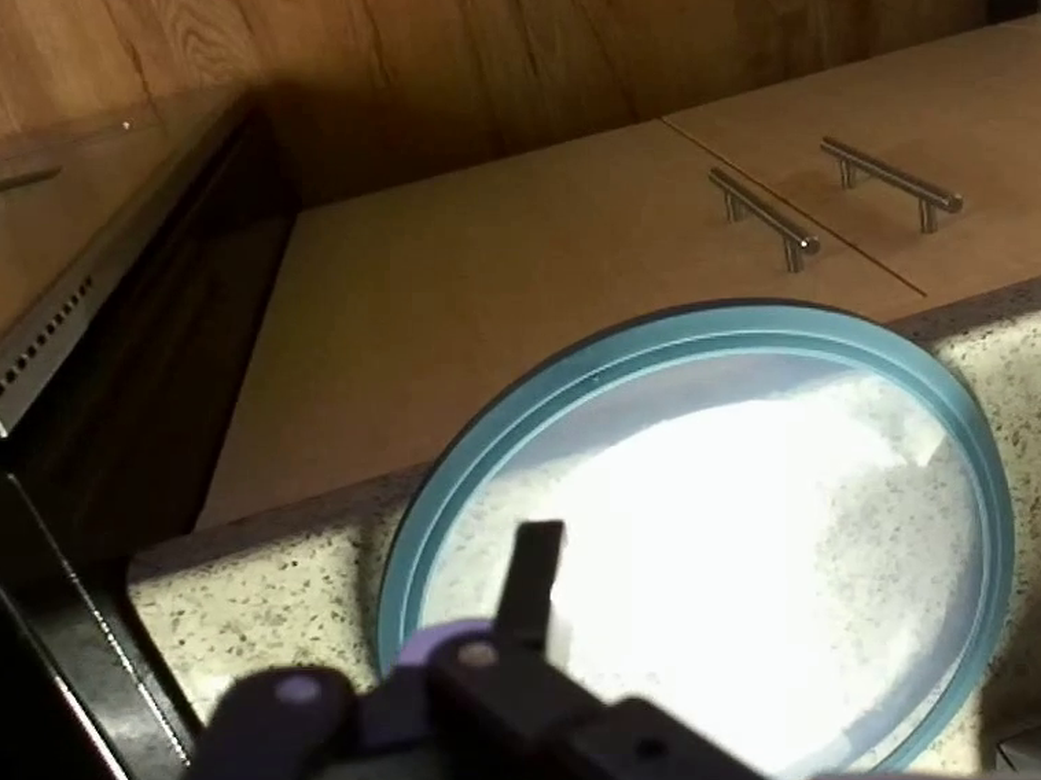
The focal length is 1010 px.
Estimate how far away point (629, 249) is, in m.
0.758
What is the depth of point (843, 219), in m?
0.700
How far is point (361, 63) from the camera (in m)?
1.148
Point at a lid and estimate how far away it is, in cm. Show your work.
Location: (747, 441)
Endpoints: (451, 446), (1006, 600)
Size in the image = √((1006 − 451)² + (600 − 446)²) = 576 px
True size ≈ 25.2 cm
Distance = focal length × true size ÷ size in the image = 1010 × 25.2 ÷ 576 = 44.2 cm
